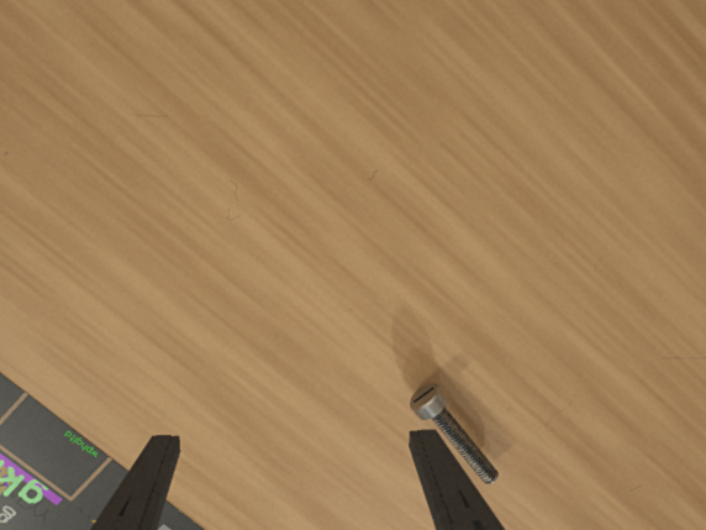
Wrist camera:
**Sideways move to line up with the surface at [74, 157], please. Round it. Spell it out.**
Three inches left.

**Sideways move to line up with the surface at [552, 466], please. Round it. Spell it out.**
Five inches right.

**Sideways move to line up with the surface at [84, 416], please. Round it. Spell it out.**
Four inches left.

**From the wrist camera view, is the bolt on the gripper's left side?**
No.

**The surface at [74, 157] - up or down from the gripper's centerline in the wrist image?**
Up.

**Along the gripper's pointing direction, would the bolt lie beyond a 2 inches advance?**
Yes.

